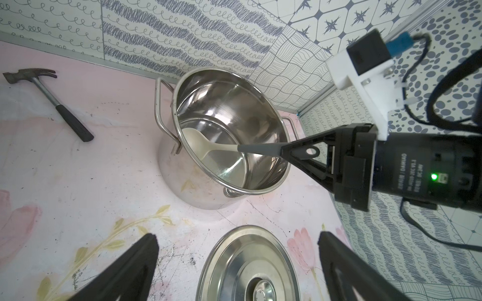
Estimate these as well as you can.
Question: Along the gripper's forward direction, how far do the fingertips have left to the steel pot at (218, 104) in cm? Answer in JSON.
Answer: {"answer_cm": 39.5}

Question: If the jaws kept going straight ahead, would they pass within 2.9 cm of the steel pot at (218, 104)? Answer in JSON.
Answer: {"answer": false}

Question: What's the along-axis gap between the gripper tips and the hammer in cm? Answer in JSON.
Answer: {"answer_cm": 23.6}

